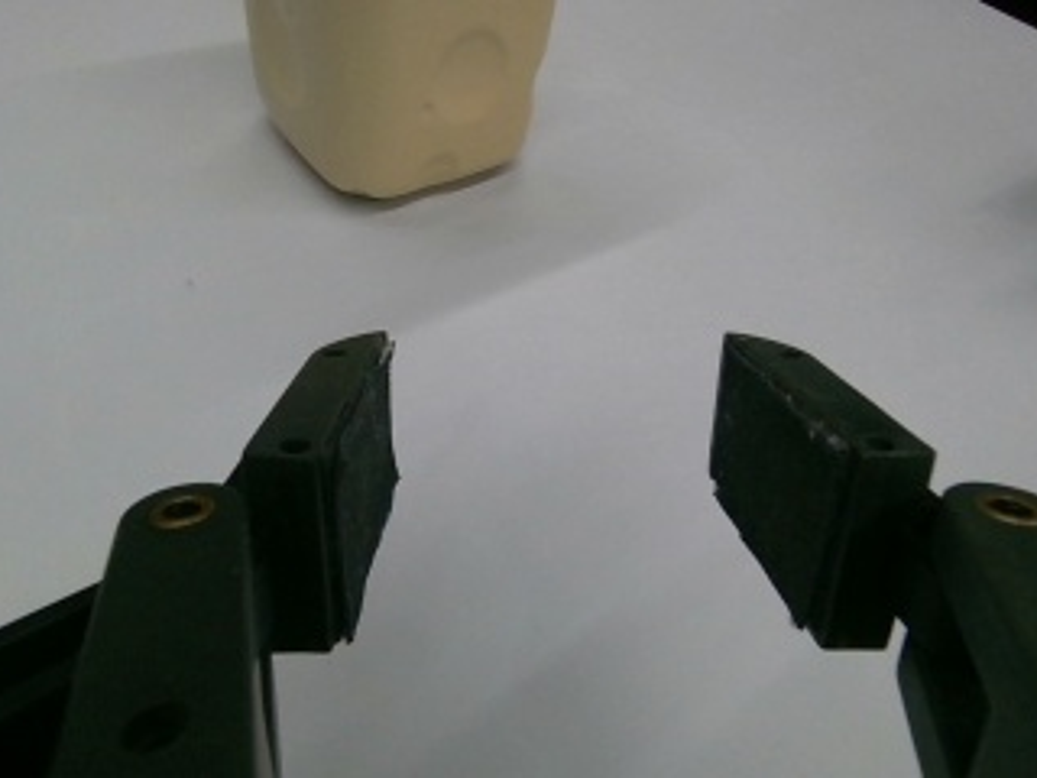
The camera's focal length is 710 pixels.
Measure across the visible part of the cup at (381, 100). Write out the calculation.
Physical span ≈ 9.2 cm
Edge pixels: (264, 100), (533, 100)
Span in pixels = 533 − 264 = 269 px
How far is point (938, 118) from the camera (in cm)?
35.1
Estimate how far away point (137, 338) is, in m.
0.189
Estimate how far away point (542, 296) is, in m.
0.225
